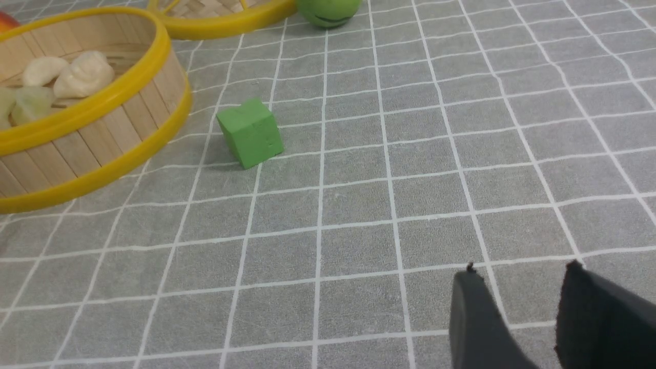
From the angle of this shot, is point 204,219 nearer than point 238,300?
No

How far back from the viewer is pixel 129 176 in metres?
0.380

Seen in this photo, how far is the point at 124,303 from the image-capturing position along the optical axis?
28.6cm

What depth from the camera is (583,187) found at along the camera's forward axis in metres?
0.296

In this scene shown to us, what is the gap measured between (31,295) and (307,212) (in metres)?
0.186

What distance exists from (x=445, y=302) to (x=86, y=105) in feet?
0.937

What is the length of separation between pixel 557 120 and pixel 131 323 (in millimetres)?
322

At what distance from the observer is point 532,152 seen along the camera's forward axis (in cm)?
32.6

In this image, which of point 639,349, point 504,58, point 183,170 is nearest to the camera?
point 639,349

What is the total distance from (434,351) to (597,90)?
0.260m

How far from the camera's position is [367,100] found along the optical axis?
1.338ft

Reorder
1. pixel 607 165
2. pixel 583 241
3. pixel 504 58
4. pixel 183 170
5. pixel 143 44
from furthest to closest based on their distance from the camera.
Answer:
pixel 143 44 > pixel 504 58 > pixel 183 170 > pixel 607 165 > pixel 583 241

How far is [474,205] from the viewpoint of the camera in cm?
29.9

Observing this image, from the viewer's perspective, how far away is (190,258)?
0.305 meters

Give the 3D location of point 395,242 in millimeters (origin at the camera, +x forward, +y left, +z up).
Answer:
(287, -36, -30)

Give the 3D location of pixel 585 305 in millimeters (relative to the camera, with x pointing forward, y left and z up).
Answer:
(94, -50, -23)

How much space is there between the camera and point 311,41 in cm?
50.9

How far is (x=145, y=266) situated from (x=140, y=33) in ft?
0.918

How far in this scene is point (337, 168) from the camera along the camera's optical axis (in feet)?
1.138

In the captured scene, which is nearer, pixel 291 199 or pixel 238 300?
pixel 238 300

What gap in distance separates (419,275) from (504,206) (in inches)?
2.99

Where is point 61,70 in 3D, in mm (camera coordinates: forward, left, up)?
(456, 270, 120)

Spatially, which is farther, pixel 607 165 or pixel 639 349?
pixel 607 165
